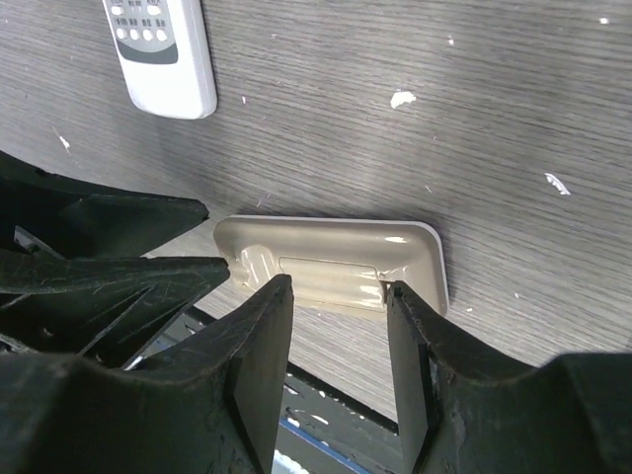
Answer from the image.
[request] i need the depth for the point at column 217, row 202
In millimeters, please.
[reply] 258
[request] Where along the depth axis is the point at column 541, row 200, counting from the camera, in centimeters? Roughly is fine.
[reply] 15
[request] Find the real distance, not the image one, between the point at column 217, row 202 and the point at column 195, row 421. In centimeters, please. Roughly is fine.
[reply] 21
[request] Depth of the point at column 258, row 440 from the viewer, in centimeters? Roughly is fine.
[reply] 9
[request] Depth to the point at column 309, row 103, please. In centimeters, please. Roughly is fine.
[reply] 19
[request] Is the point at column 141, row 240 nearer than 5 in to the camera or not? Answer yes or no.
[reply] no
